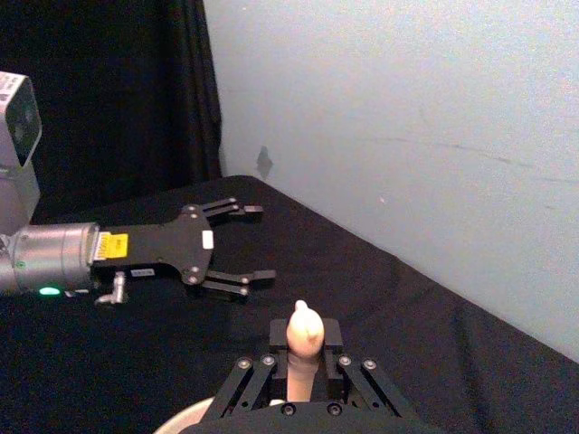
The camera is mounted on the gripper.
Can you tell if the spot at pixel x=513, y=303 is more than 800 mm away from the camera? nope
I'd like the distance from the camera to the spot at pixel x=316, y=415. 96 mm
Roughly how much farther back than the spot at pixel x=171, y=306 is the spot at pixel x=282, y=215? 210 mm
